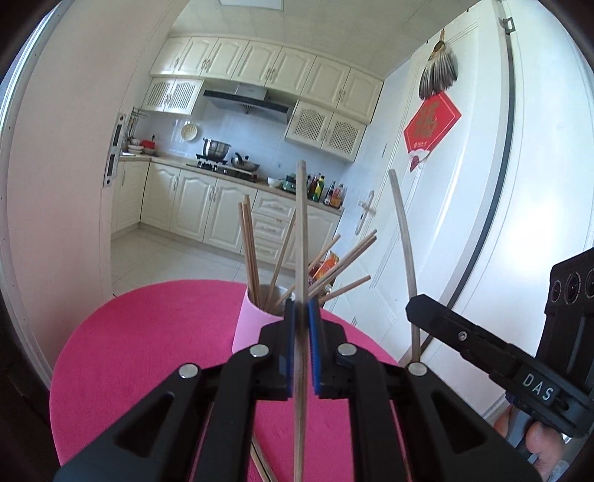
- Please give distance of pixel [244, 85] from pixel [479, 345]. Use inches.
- Approximately 101.6 inches.
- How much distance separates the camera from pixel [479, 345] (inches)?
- Approximately 3.0 inches.
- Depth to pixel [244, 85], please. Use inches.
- Approximately 73.7 inches.
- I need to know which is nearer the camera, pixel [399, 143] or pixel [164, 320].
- Pixel [164, 320].
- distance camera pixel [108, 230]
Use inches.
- Approximately 14.2 inches.
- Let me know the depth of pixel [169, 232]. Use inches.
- Approximately 85.2 inches.
